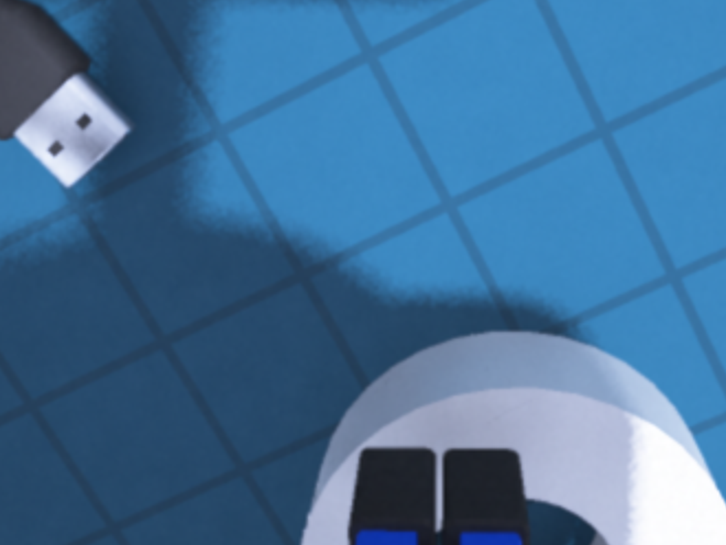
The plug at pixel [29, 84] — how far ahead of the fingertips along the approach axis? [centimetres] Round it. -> 3 cm
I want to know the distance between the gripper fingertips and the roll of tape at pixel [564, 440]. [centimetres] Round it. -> 2 cm
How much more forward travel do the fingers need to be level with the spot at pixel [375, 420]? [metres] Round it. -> 0.02 m
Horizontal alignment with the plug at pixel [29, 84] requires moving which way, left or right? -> left
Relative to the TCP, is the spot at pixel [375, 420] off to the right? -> nope
